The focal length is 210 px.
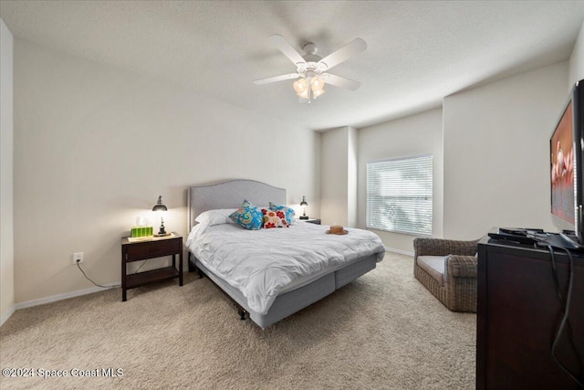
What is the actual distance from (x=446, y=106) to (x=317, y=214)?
10.6ft

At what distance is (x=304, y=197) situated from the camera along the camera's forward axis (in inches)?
187

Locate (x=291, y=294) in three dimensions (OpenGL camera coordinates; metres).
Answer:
(0.00, -0.84, -1.77)

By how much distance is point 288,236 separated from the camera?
8.70ft

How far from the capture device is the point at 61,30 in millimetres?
2021

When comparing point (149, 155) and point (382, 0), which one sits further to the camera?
point (149, 155)

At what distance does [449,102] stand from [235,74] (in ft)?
10.4

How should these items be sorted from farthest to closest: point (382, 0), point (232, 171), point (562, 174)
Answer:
point (232, 171), point (382, 0), point (562, 174)

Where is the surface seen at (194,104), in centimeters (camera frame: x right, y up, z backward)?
(-151, 140, -328)

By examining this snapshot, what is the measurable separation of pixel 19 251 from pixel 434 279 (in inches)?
173

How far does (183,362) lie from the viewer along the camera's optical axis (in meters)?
1.51

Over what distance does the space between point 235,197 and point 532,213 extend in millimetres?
4060

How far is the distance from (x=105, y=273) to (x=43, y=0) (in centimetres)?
269

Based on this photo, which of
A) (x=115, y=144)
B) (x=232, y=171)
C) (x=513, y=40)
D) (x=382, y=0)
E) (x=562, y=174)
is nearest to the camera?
(x=562, y=174)

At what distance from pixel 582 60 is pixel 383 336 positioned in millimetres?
3072

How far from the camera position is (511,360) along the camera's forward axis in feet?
2.81

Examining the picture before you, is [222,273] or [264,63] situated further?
[264,63]

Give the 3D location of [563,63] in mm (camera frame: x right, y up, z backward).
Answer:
(3089, 1495, -2400)

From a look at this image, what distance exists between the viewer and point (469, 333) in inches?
71.2

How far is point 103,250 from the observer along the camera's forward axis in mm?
2578

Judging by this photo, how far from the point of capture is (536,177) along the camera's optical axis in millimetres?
2568

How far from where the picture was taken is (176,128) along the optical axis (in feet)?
10.2

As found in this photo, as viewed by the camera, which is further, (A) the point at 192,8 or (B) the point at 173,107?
(B) the point at 173,107
